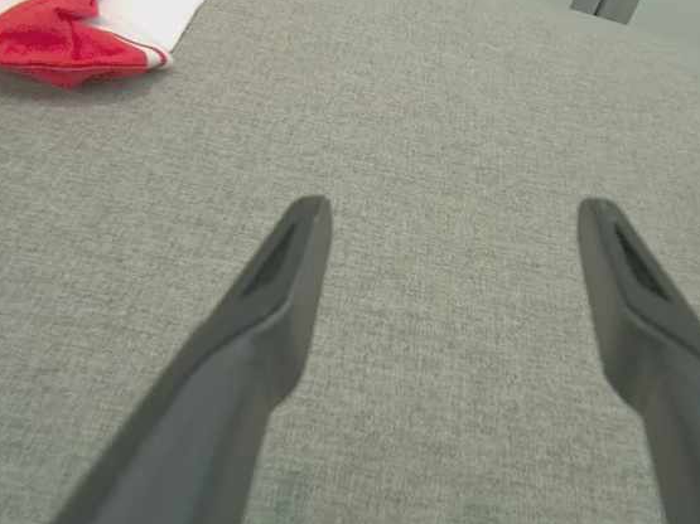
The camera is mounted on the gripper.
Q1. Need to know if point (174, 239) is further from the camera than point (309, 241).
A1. Yes

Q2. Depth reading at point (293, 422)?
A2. Approximately 6.7 inches.

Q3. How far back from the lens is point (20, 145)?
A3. That's 8.5 inches.

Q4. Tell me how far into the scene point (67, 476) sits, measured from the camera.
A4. I'd say 6.2 inches.

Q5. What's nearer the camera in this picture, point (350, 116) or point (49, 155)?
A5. Point (49, 155), by the look of it.

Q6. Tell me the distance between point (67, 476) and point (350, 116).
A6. Estimated: 6.1 inches.

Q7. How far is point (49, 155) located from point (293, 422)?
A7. That's roughly 4.8 inches.

